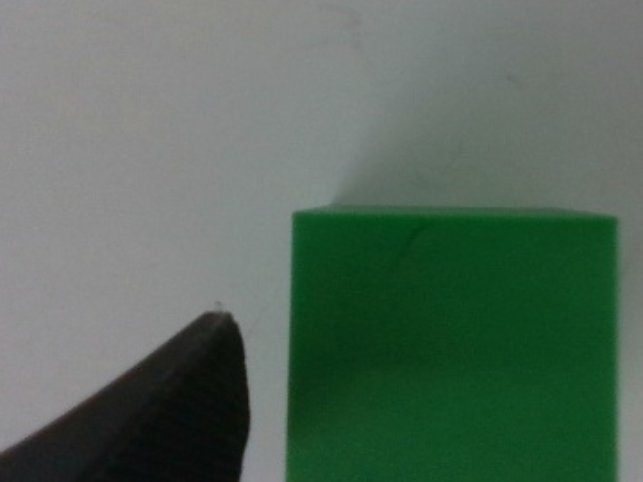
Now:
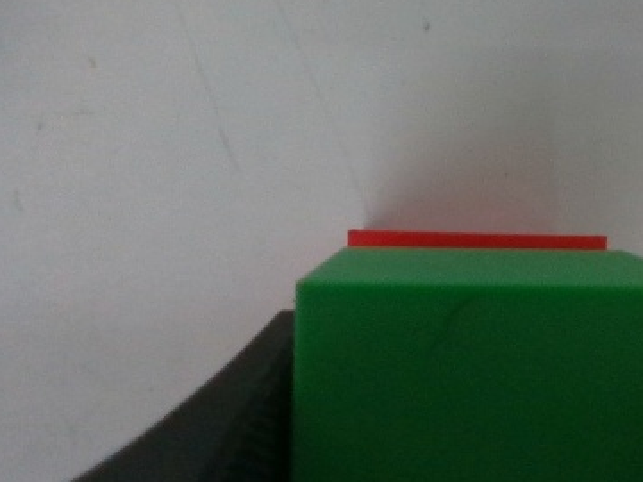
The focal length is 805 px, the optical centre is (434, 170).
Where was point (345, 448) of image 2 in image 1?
moved
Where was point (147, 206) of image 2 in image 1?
out of view
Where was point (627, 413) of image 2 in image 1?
moved
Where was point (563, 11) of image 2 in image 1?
out of view
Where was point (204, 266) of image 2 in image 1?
out of view
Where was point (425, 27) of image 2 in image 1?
out of view
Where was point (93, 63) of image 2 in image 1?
out of view
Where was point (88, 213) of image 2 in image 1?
out of view
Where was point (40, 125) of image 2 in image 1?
out of view
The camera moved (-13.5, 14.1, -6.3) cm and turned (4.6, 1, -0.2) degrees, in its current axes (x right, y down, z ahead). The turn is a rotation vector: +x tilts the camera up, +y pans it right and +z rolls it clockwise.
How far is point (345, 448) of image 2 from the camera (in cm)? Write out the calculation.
Same point in image 1: it moved, so can't triangulate
Estimated depth ≈ 8.8 cm
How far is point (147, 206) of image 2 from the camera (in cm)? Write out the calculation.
Same point in image 1: out of view, so can't triangulate
Estimated depth ≈ 19.1 cm
